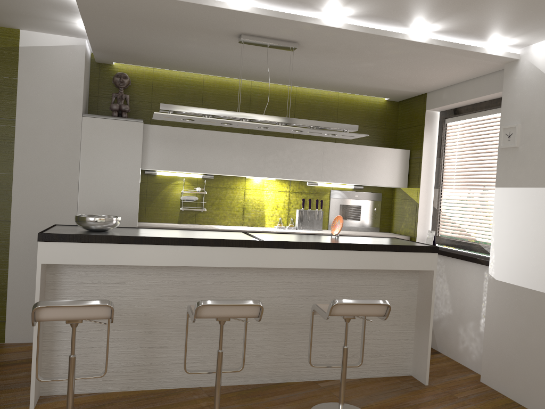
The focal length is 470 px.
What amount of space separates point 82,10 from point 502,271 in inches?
148

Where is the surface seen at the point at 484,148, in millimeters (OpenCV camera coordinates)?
(2030, -534, 4529)

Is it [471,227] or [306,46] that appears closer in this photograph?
[306,46]

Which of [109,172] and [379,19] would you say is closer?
[379,19]

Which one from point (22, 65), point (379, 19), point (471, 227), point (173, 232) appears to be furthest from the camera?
point (471, 227)

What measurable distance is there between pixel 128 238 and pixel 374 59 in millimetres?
2498

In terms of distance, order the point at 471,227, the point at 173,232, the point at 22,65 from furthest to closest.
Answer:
the point at 471,227 > the point at 22,65 > the point at 173,232

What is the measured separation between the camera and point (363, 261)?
363 cm

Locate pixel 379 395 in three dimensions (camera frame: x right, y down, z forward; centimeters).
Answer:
(81, 145, 357)

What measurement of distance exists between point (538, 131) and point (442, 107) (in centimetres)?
147

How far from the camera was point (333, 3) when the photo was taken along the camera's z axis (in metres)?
3.11

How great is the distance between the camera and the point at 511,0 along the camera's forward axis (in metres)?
2.90

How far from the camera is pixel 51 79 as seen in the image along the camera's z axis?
4.19m

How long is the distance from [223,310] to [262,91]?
3109 millimetres

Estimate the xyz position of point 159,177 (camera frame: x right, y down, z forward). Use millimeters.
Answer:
(-1178, -287, 4939)

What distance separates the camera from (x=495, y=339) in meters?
3.85

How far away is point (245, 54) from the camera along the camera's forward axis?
4.12m

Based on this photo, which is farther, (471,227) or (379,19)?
(471,227)

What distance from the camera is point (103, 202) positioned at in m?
4.35

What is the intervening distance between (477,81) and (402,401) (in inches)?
115

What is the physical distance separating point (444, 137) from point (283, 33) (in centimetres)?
246

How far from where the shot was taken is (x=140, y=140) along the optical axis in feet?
14.5

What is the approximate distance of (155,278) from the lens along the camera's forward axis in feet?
11.1
